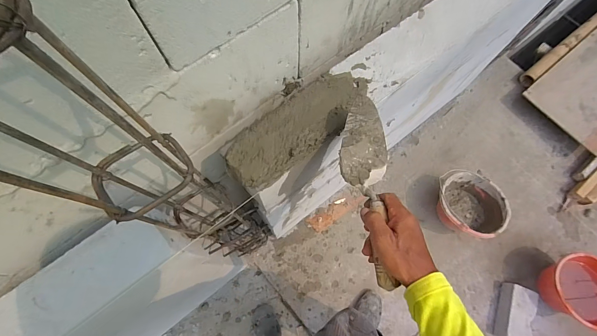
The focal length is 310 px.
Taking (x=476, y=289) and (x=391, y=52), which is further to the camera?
(x=476, y=289)

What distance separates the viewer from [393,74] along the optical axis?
1.780 feet

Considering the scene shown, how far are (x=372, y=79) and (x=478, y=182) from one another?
0.953 metres

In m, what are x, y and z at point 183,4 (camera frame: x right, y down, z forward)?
(-0.124, -0.176, 0.333)

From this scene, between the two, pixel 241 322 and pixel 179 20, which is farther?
pixel 241 322

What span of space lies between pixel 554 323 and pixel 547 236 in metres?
0.333

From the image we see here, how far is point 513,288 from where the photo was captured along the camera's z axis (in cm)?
116.2

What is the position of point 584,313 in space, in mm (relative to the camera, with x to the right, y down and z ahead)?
(1026, 521, 1107)

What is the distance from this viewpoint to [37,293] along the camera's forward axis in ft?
1.432

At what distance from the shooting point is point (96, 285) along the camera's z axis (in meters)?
0.440

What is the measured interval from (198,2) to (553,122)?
1673mm

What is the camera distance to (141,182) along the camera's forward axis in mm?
542

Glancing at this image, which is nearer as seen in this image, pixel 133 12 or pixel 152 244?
pixel 133 12

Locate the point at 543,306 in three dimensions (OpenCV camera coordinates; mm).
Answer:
(962, 544, 1212)

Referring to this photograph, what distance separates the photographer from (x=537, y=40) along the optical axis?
1.780 m

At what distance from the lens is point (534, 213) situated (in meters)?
1.326

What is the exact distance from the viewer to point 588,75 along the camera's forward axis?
4.866 feet

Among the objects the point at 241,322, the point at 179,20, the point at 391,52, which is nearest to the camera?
the point at 179,20

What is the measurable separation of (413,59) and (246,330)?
111.0cm

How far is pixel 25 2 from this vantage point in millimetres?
137

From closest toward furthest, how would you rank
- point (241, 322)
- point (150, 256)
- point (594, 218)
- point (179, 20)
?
point (179, 20), point (150, 256), point (241, 322), point (594, 218)

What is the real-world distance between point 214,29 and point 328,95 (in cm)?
21.2

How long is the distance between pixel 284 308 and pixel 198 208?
0.609m
